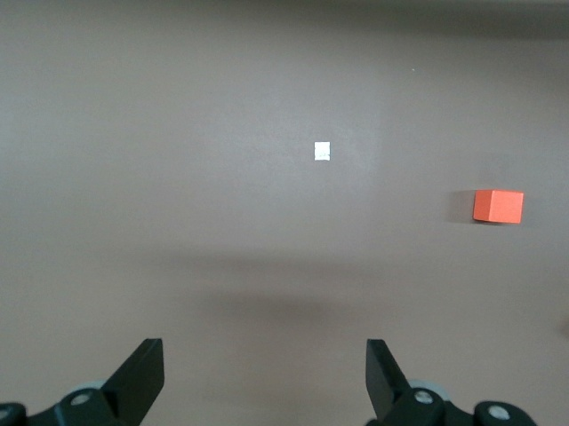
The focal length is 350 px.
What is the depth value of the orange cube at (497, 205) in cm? Around 52.2 centimetres
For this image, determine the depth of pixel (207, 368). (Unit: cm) Around 59.2 centimetres
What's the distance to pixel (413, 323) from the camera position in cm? Around 58.7 centimetres
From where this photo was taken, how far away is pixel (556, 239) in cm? Around 57.6 centimetres
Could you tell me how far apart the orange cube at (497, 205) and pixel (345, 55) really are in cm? Around 33.4 centimetres
